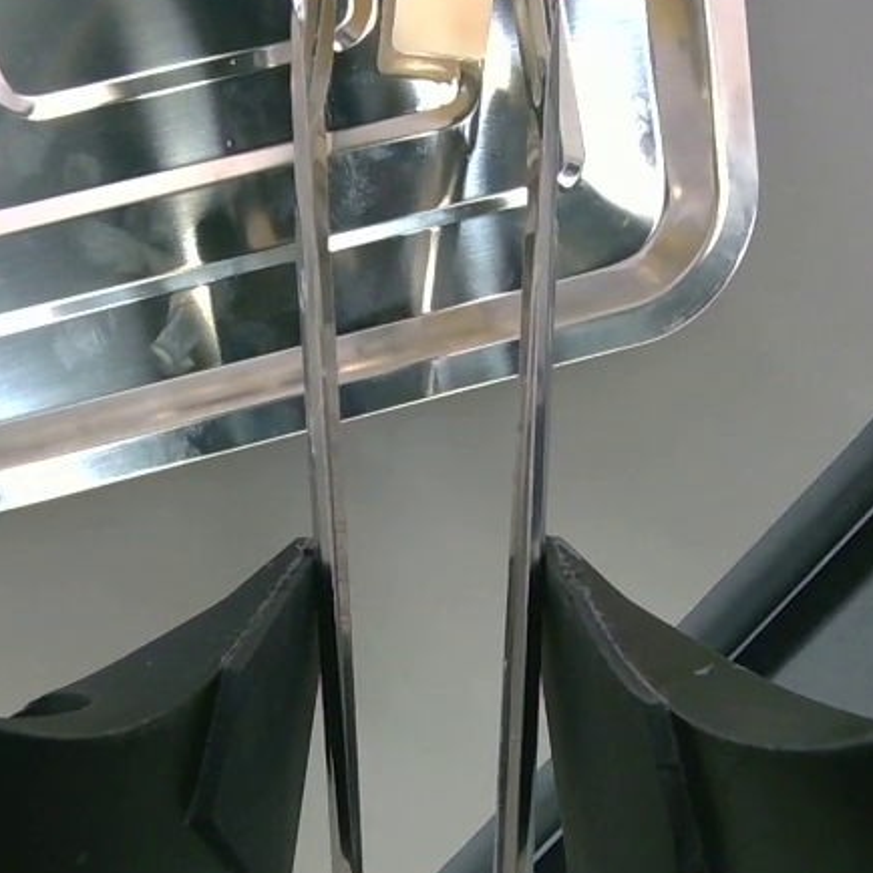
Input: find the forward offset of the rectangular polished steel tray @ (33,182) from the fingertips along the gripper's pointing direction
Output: 8.1cm along the approach axis.
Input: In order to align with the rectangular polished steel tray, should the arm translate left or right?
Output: Confirmed: left.
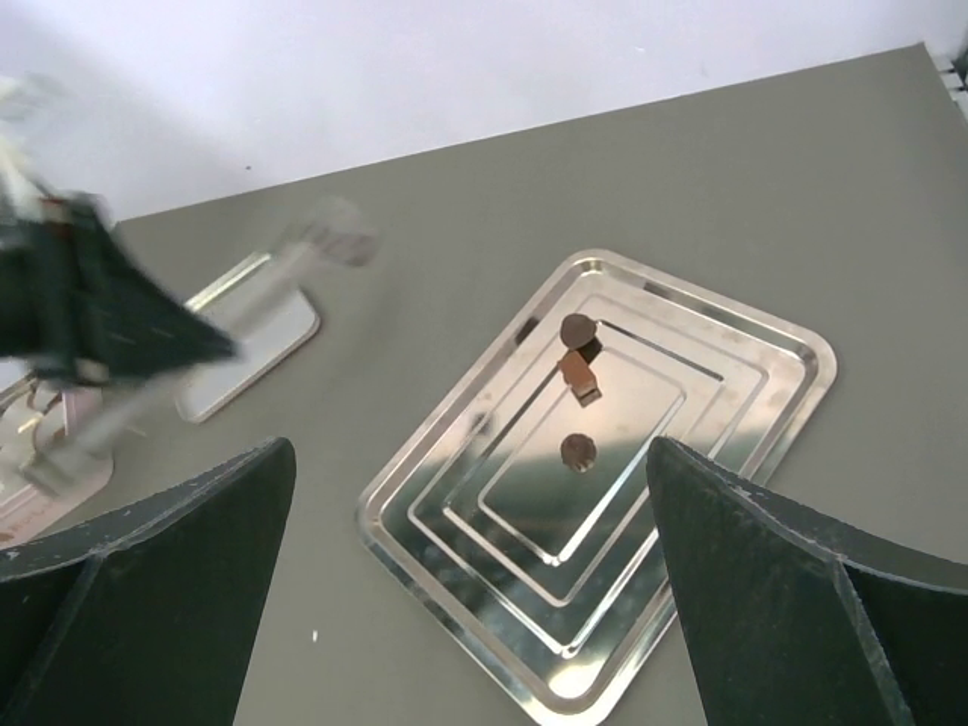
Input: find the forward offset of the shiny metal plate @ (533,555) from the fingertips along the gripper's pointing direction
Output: 9.8cm along the approach axis.
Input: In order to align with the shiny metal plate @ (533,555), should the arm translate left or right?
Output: Confirmed: right.
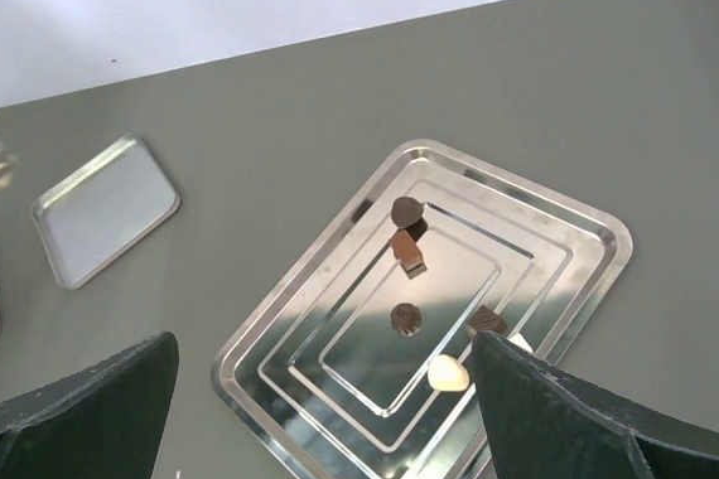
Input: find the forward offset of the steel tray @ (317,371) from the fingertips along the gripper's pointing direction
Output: 14.8cm along the approach axis.
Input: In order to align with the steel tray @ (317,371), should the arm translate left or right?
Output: Confirmed: left.
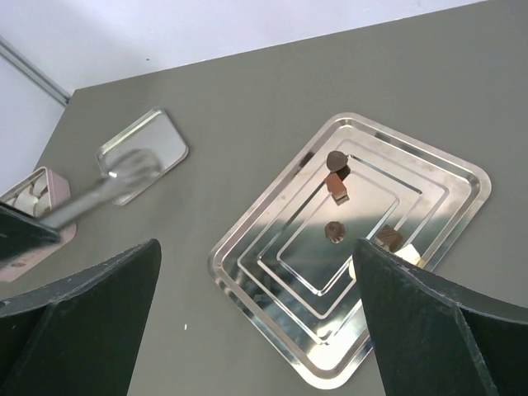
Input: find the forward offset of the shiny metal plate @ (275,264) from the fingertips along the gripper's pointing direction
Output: 14.9cm along the approach axis.
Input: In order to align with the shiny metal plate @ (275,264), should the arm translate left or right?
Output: Confirmed: right.
